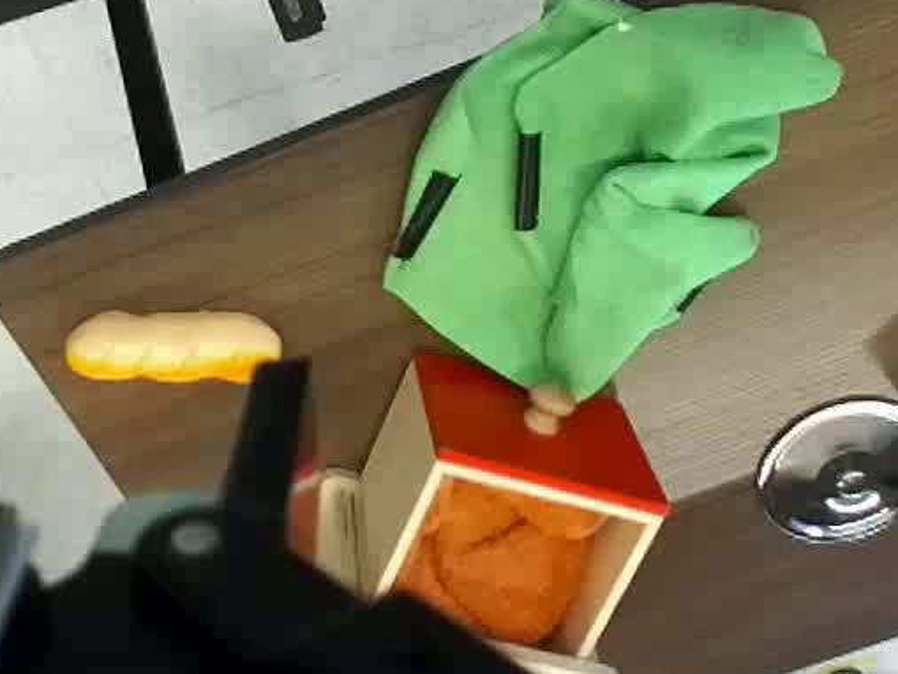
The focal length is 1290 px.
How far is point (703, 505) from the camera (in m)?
0.72
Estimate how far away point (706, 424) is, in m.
0.69
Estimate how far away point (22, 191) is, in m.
1.38
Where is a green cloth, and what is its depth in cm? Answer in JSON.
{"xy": [653, 92], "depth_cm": 55.0}
